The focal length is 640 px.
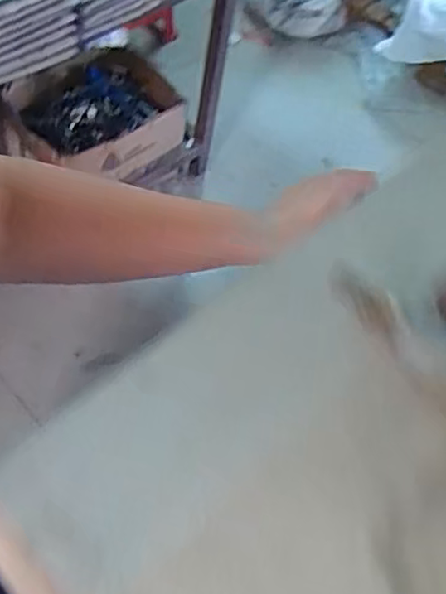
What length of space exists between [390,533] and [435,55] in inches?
92.61

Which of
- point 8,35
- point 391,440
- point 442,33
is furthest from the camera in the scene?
point 442,33

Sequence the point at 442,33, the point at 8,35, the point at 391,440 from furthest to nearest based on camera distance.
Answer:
the point at 442,33 → the point at 8,35 → the point at 391,440

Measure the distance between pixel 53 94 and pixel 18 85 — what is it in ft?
0.770

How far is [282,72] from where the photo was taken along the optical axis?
2585 mm

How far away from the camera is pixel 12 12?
1.016 m

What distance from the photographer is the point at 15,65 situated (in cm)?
112.5

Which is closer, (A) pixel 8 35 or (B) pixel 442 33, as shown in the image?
(A) pixel 8 35

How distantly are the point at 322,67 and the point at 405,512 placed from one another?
8.476 ft

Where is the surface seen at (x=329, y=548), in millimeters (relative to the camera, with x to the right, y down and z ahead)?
(18, 42, 111)

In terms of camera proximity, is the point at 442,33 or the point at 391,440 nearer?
the point at 391,440

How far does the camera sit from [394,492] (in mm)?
117

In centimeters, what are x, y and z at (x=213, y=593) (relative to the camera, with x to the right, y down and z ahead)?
(-0.2, 4.8, 10.5)

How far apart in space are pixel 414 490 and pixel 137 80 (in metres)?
1.959

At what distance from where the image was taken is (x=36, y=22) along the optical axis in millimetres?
1083

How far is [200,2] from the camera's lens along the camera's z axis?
2403 millimetres

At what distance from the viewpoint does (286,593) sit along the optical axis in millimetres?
106

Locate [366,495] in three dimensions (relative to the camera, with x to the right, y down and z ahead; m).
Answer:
(0.025, 0.035, 0.116)

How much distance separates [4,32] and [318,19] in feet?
5.574

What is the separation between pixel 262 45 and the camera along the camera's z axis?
8.443 feet

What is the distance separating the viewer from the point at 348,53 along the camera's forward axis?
2.433 m

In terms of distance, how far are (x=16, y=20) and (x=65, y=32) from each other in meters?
0.127
